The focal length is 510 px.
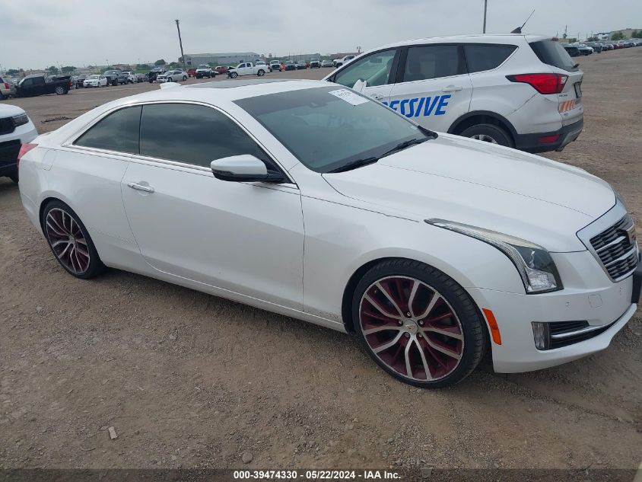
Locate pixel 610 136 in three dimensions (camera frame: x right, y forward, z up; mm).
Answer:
(5259, 9215, 1893)

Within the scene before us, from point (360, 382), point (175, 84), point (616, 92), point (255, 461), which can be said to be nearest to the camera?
point (255, 461)

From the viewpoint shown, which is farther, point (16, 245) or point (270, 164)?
point (16, 245)

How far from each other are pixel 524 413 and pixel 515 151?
6.45 ft

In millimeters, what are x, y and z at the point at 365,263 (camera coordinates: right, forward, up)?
(236, 2690, -117)

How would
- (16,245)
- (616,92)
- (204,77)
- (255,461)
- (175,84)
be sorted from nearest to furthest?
(255,461) → (175,84) → (16,245) → (616,92) → (204,77)

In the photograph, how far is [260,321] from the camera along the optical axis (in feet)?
11.9

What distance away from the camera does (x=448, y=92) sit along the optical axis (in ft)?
20.4

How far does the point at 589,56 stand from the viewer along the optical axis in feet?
175

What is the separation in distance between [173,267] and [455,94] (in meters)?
4.24

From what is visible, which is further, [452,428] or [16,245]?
[16,245]

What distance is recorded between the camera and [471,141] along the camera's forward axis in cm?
391

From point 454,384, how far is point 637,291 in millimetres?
1076

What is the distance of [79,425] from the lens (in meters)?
2.74

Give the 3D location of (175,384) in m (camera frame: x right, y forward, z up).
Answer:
(-0.87, 3.02, -0.85)

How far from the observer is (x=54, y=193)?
411 cm

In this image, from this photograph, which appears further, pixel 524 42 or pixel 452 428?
pixel 524 42

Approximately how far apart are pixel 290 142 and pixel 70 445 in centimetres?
205

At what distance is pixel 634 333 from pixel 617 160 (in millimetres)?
5165

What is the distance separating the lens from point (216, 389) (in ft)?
9.66

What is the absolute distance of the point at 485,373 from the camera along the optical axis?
115 inches

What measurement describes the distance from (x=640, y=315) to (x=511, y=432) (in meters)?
1.52

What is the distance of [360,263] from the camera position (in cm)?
270
